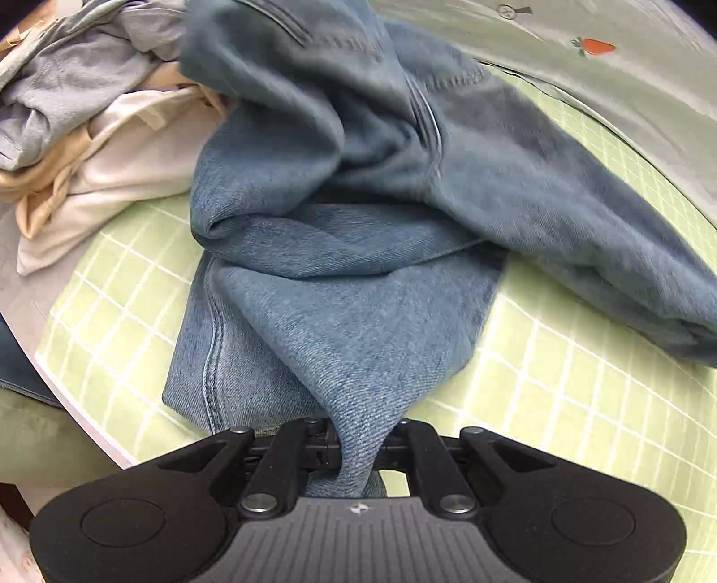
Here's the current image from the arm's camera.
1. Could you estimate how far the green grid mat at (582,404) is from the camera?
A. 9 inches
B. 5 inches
A
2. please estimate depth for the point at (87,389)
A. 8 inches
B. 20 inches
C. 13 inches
A
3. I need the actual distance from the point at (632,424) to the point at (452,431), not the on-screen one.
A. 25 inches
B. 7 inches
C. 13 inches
B
